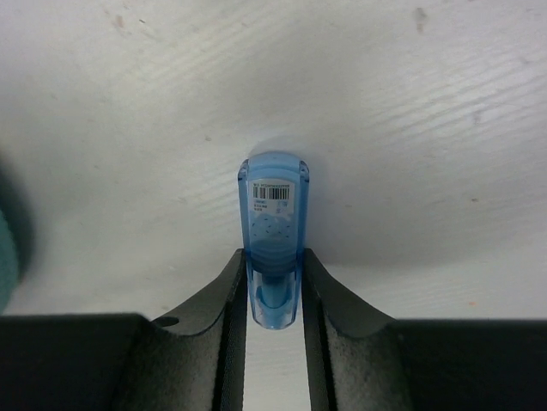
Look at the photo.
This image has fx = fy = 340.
<question>If you measured straight from point column 89, row 28 to point column 441, row 295 with a ruler, what would you get? Round it. Tell me briefly.</question>
<answer>Around 7 inches, point to point.</answer>
<question>Compute the depth of point column 379, row 60 in camera coordinates. Round it. Tell me briefly.</question>
<answer>Approximately 4 inches.</answer>
<question>Which sits further from the lens, point column 229, row 243 or point column 89, row 28? Answer in a sentence.</question>
<answer>Point column 229, row 243 is the more distant one.</answer>
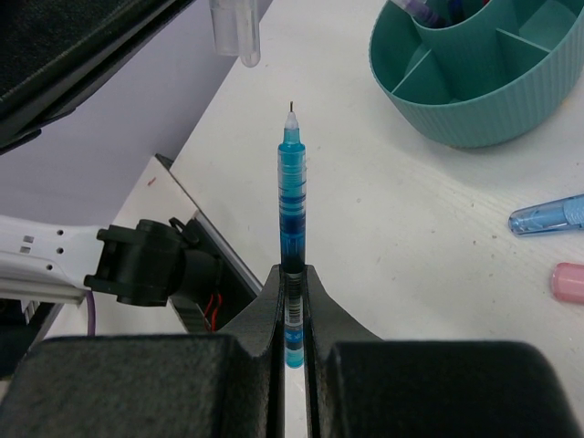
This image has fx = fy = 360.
<question>If you measured straight from point column 317, row 213 to point column 276, row 304 with a ruler, what would you get? Round it. Tell me briefly.</question>
<answer>Around 12 inches, point to point.</answer>
<question>Compute the depth of point column 542, row 78 in camera coordinates. Round it. Tell me briefly.</question>
<answer>Approximately 9 inches.</answer>
<question>Which sits further from the lens, point column 524, row 401 or point column 317, row 213? Answer in a sentence.</question>
<answer>Point column 317, row 213 is the more distant one.</answer>
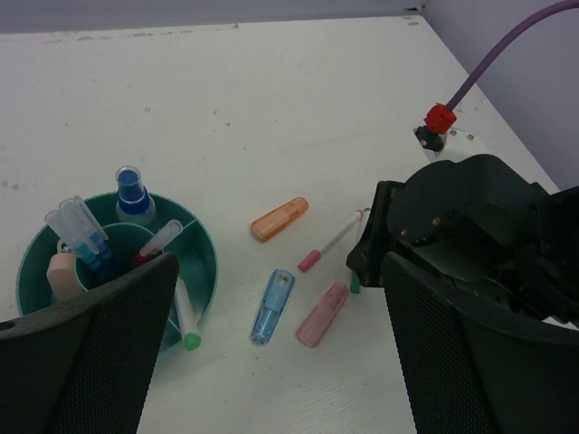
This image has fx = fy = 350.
<question>If you measured straight from point column 460, row 391 to point column 386, row 406 with a ruler, what would you get? Round it. Tell me briefly.</question>
<answer>Around 14 inches, point to point.</answer>
<question>Compute the depth of point column 416, row 392 in camera coordinates. Round it. Tell me briefly.</question>
<answer>Approximately 4 inches.</answer>
<question>Which sits further from the lens, point column 428, row 380 or point column 536, row 53? Answer in a sentence.</question>
<answer>Point column 536, row 53 is the more distant one.</answer>
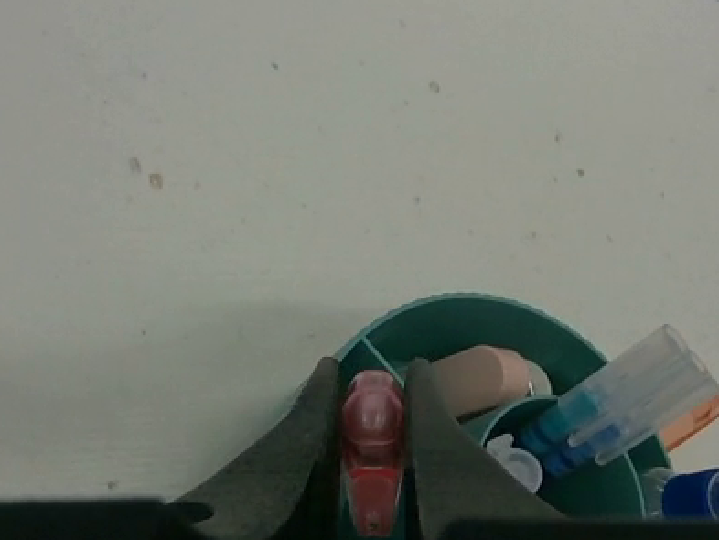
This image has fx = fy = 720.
<question>If you measured straight from point column 397, row 83 to point column 694, row 401 with a ruler, what would you get? Round it. Tell me briefly.</question>
<answer>Around 11 inches, point to point.</answer>
<question>Compute the depth of point column 185, row 385 in camera coordinates. Round it. Tell me briefly.</question>
<answer>Approximately 11 inches.</answer>
<question>Which sits further from the lens, point column 81, row 271 or point column 694, row 401? Answer in a sentence.</question>
<answer>Point column 81, row 271 is the more distant one.</answer>
